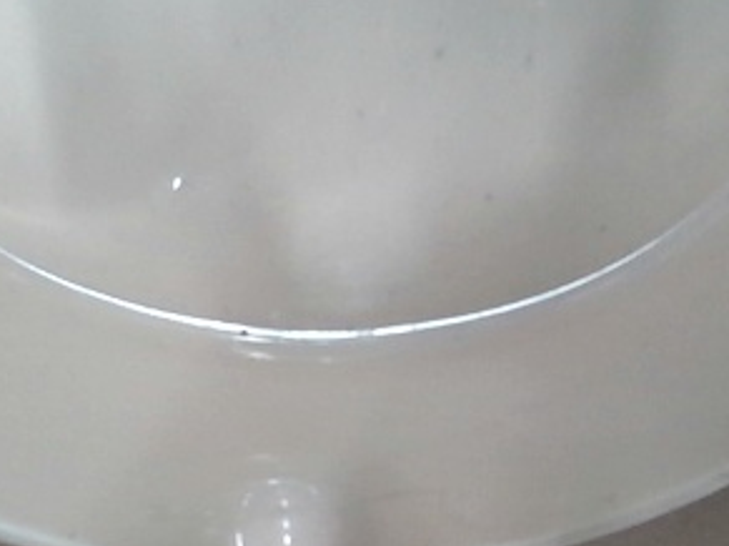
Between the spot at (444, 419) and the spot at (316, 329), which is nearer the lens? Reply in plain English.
The nearer one is the spot at (444, 419).
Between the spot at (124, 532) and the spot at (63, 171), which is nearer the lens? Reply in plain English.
The nearer one is the spot at (124, 532).
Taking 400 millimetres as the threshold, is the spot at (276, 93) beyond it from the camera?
no
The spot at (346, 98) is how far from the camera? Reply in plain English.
Roughly 176 millimetres from the viewpoint.
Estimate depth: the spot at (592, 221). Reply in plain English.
Looks like 178 millimetres.
